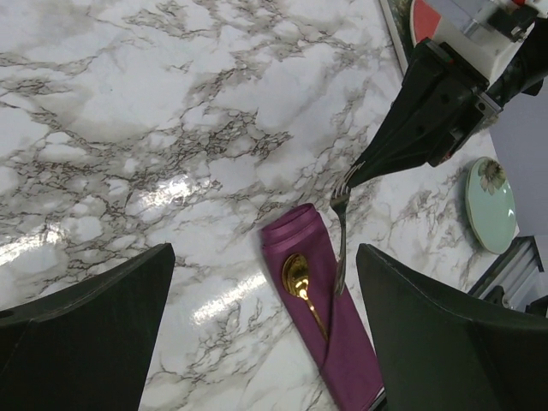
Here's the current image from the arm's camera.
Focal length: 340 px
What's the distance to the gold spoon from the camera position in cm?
approx. 38.1 cm
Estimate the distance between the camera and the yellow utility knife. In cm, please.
I can't answer that: there isn't a yellow utility knife in the photo.
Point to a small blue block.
I can't tell, because I don't see any small blue block.
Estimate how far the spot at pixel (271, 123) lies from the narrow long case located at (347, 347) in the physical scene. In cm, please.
approx. 29.3 cm
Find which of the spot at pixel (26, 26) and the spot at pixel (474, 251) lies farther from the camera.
the spot at pixel (474, 251)
